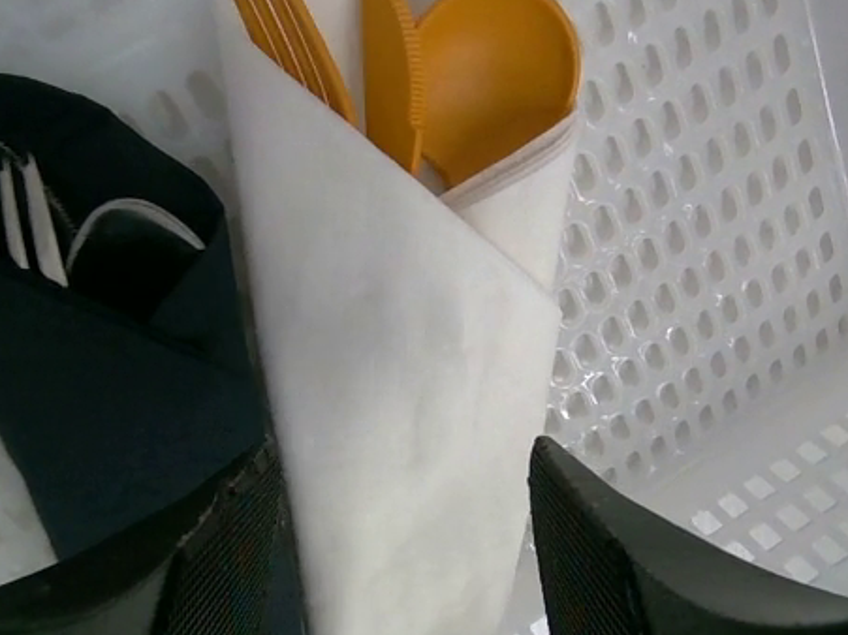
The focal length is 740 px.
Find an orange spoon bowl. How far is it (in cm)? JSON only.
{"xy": [499, 38], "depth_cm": 16.3}
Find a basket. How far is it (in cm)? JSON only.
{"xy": [783, 278], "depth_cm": 22.9}
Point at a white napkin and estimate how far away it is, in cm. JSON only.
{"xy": [407, 325], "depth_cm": 17.2}
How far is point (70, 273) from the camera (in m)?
0.15
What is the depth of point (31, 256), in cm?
14.7
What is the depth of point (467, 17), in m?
0.16
